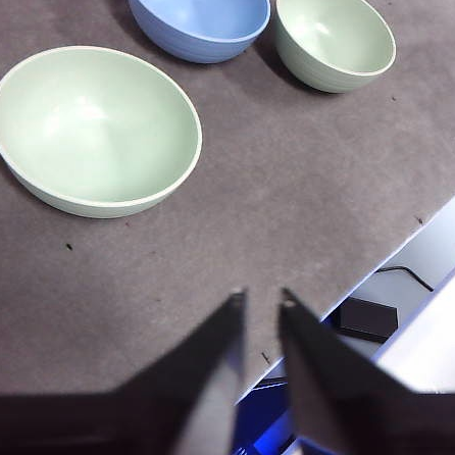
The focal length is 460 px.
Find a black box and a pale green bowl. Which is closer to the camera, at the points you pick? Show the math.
Black box: at (367, 320), depth ≈ 128.9 cm
Pale green bowl: at (91, 128), depth ≈ 36.9 cm
Compare the depths: 36.9 < 128.9
Closer to the camera: pale green bowl
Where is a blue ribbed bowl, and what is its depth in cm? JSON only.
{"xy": [195, 7], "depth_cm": 49.0}
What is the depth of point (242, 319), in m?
0.118
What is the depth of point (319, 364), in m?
0.088
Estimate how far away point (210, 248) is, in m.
0.362
